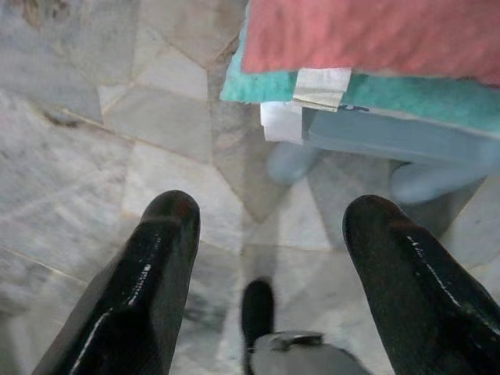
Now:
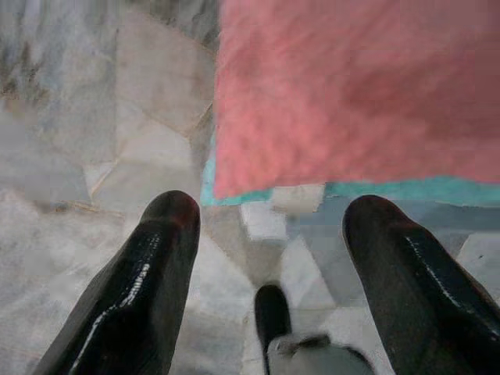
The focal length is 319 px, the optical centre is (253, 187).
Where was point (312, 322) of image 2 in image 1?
[307, 261]
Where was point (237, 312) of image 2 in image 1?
[235, 244]
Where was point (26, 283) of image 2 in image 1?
[32, 191]
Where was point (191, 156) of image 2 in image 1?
[207, 89]
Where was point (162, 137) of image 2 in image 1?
[180, 65]
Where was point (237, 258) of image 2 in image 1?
[241, 192]
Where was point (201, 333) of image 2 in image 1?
[197, 260]
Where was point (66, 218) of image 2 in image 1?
[76, 134]
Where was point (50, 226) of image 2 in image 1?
[59, 140]
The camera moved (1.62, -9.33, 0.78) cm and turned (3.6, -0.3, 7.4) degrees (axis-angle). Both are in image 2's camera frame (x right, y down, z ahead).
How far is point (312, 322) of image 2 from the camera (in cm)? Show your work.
Same point in image 1: (307, 261)
Lens distortion: small
Corrected for the turn = (307, 261) rotated by (-3.6, 0.3, -7.4) degrees = (320, 275)
Disparity in y = 275 - 322 = -47 px
Pixels from centre = 275 - 187 = 88 px
Depth = (focal length * move down - pixels from centre * move ahead) / disparity = (319 * (-9.33) - 88 * 0.78) / (-47) = (-2976.27 - 68.64) / (-47) = -3044.91 / (-47) = 64.8 cm
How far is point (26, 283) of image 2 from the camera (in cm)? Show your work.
Same point in image 1: (32, 191)
Lens distortion: small
Corrected for the turn = (32, 191) rotated by (-3.6, 0.3, -7.4) degrees = (37, 239)
Disparity in y = 239 - 283 = -44 px
Pixels from centre = 239 - 187 = 52 px
Depth = (focal length * move down - pixels from centre * move ahead) / disparity = (319 * (-9.33) - 52 * 0.78) / (-44) = (-2976.27 - 40.56) / (-44) = -3016.83 / (-44) = 68.6 cm
